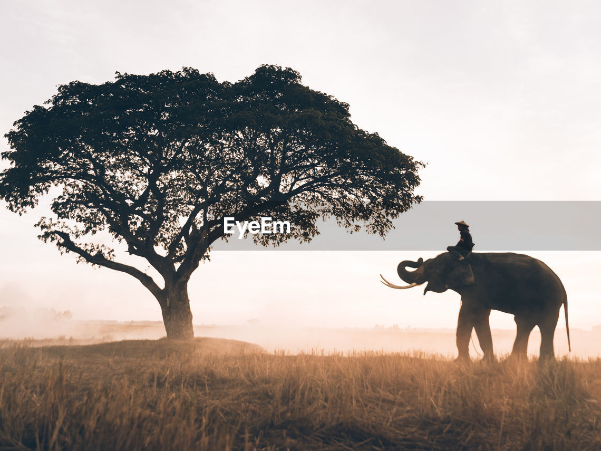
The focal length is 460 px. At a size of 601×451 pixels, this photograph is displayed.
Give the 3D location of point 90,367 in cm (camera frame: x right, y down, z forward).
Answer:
(-430, 290, 942)

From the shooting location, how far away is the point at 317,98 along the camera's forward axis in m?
19.5

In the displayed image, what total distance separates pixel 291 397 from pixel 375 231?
53.1 feet

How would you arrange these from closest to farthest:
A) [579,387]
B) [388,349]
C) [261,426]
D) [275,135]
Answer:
[261,426], [579,387], [388,349], [275,135]

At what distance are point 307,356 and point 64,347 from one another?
10427 millimetres

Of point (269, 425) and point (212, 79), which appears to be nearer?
point (269, 425)

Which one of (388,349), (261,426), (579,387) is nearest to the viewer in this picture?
(261,426)

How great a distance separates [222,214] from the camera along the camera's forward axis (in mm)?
20772

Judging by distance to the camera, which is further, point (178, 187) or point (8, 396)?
point (178, 187)

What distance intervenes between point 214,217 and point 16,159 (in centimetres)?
829

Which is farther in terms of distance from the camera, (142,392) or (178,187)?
(178,187)

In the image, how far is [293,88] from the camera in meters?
19.4

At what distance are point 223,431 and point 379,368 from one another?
4191mm

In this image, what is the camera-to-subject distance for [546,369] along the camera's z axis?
27.0 ft

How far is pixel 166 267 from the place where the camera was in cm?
2038

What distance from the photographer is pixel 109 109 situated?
18.6 m

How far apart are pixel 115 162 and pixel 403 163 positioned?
42.3 ft

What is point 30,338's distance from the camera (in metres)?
21.2

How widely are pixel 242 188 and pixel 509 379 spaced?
47.1 ft

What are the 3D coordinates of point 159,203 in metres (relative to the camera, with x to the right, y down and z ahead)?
(-6.41, -1.01, 20.84)

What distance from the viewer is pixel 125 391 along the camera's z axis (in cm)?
507

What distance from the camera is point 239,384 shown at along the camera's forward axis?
23.3 ft

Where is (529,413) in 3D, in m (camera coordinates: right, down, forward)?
(2.93, 2.41, 5.80)
